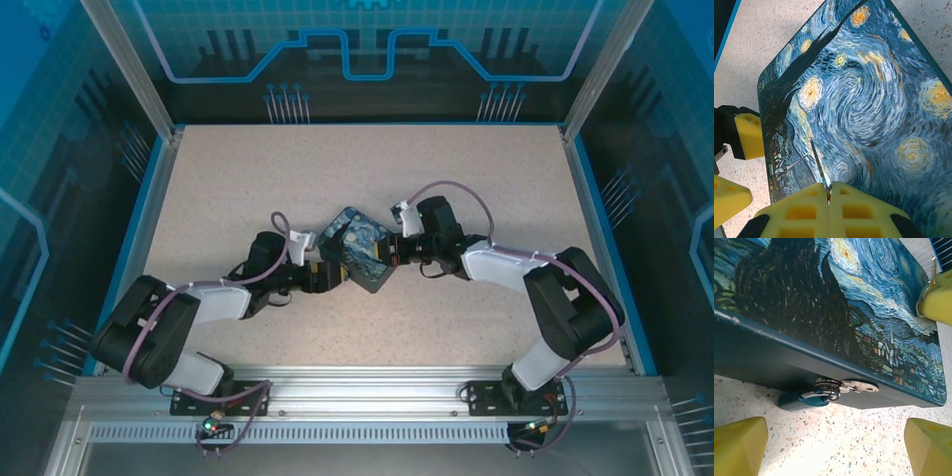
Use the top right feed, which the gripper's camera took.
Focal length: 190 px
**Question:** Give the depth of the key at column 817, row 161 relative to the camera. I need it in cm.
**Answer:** 11 centimetres

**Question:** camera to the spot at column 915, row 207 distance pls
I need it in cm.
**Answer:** 8 centimetres

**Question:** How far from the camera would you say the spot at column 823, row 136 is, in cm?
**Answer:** 11 centimetres

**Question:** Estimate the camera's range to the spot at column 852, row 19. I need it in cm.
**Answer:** 12 centimetres

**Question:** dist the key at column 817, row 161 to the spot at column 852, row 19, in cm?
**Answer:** 9 centimetres

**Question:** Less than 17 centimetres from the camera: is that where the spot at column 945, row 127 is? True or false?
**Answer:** True

